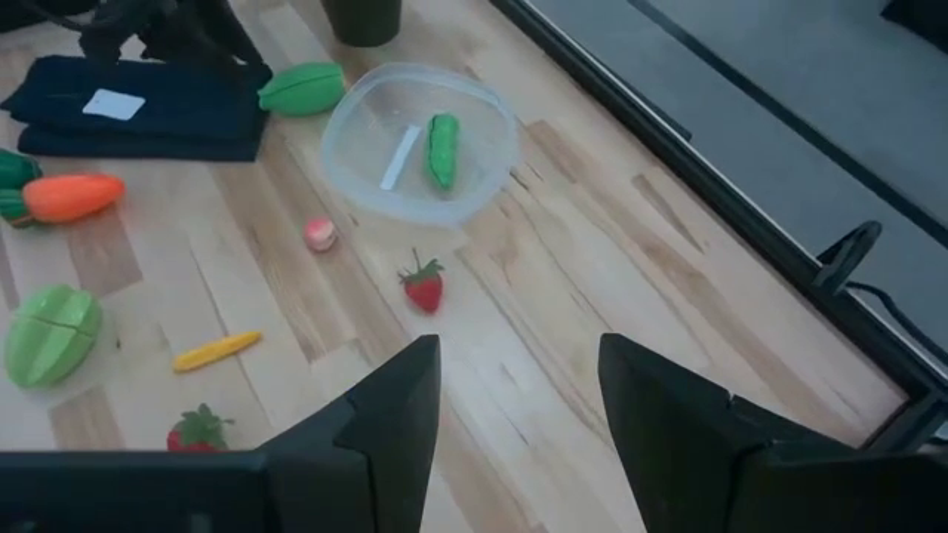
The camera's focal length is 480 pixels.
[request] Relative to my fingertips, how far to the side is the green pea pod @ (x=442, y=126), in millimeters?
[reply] 44 mm to the left
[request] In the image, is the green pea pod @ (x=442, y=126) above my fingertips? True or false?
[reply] true
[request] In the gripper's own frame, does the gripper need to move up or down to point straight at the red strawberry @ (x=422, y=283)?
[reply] down
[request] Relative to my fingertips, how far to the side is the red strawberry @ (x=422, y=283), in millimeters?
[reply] 54 mm to the left
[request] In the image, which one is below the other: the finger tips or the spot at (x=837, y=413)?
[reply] the spot at (x=837, y=413)
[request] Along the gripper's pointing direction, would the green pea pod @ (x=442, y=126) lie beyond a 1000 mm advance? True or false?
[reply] false
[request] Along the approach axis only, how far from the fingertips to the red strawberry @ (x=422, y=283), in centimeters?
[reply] roughly 27 cm
